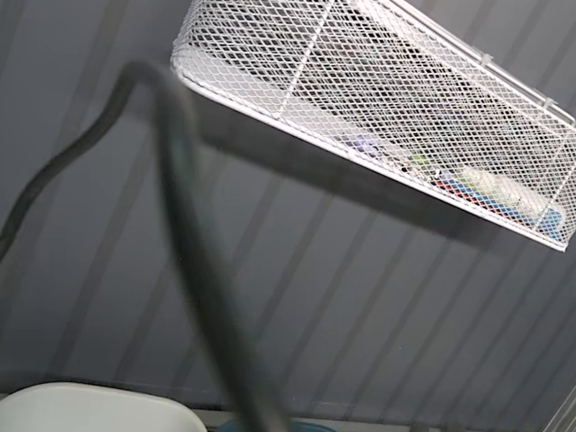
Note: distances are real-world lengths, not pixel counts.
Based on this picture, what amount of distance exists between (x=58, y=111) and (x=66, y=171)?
1.96 inches

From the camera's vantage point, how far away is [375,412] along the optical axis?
2.298 ft

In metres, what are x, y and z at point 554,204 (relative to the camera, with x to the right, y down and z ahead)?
(0.274, -0.009, 0.450)

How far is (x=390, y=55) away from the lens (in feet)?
1.084

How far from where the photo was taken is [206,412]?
24.69 inches

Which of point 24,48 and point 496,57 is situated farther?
point 496,57

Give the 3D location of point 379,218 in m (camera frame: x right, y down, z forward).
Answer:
(0.106, 0.002, 0.548)

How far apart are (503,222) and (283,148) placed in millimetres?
223

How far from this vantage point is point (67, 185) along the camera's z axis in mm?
487

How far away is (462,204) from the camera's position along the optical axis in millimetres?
397

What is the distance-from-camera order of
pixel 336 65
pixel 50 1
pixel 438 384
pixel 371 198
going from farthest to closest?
pixel 438 384, pixel 371 198, pixel 50 1, pixel 336 65

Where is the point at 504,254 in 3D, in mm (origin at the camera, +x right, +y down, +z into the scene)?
(288, 50, 604)

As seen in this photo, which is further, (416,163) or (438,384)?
(438,384)

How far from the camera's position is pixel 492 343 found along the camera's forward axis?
681 mm

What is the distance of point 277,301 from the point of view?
58.2cm

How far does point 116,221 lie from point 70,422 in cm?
16.0

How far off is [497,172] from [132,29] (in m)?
0.322

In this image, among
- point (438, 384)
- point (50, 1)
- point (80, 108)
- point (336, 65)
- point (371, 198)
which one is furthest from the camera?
point (438, 384)

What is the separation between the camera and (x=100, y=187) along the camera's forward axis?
1.613 feet

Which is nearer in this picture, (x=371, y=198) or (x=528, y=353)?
(x=371, y=198)

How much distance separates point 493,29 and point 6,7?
406 mm

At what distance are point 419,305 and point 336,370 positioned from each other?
0.131m

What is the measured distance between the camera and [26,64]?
43.7 centimetres
